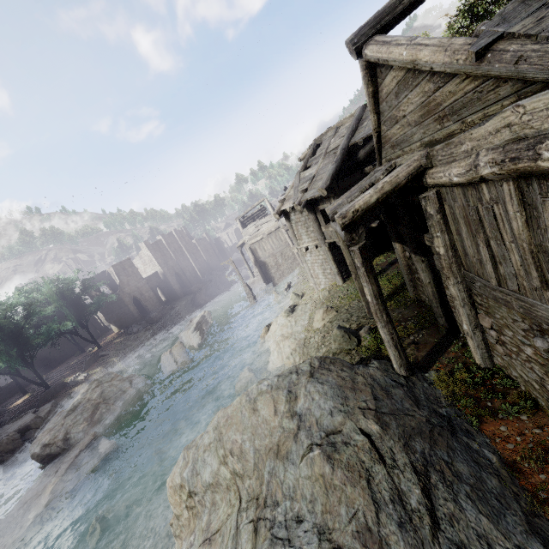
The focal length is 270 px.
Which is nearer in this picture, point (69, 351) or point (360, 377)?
point (360, 377)

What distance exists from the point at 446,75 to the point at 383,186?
2.46m

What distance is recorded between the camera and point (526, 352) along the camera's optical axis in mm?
5391

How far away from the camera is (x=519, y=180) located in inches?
145

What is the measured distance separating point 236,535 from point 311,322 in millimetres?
11437

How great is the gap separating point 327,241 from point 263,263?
1825 cm

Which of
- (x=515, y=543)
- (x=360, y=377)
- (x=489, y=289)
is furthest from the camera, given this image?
(x=360, y=377)

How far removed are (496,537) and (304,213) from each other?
15.2m

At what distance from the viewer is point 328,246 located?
16969 mm

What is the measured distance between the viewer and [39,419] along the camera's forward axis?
24047 millimetres

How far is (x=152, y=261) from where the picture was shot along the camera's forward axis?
52.2 meters

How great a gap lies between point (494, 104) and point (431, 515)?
606 centimetres

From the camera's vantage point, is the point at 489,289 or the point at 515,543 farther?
the point at 489,289

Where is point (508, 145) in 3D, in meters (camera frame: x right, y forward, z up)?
(3.03, 3.55, 1.67)

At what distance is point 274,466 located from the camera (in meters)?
5.85

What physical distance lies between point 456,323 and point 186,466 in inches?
352

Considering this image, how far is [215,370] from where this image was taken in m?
20.7

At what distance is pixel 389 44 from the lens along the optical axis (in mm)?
4953

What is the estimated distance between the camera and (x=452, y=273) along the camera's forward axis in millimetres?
6586

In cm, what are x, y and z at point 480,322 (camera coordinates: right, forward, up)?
(492, 654, -113)

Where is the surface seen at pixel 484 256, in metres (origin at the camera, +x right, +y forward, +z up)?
(3.97, 5.20, 0.35)

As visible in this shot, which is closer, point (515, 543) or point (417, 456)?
point (515, 543)

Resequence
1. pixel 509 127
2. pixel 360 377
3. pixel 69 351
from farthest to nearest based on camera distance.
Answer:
1. pixel 69 351
2. pixel 360 377
3. pixel 509 127
